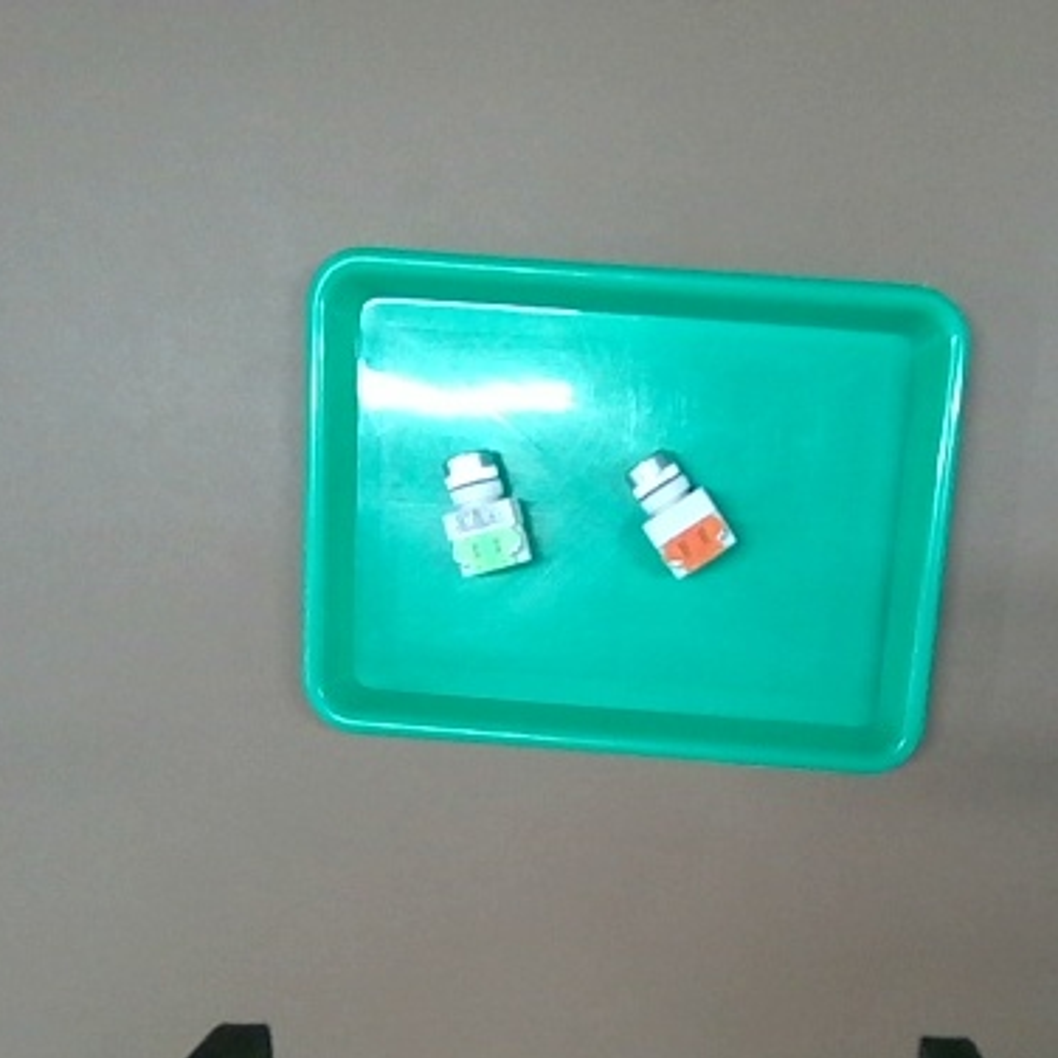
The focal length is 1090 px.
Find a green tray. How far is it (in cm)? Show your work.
Position in the image: (803, 400)
Endpoints: (308, 489), (946, 532)
Apparent size = √((946 - 308)² + (532 - 489)²) = 639 px
True size ≈ 33.7 cm
Distance from the camera = focal length · true size / apparent size = 1090 · 33.7 / 639 = 57.5 cm
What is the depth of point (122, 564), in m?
0.607
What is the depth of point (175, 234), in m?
0.572
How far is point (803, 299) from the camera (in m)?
0.550
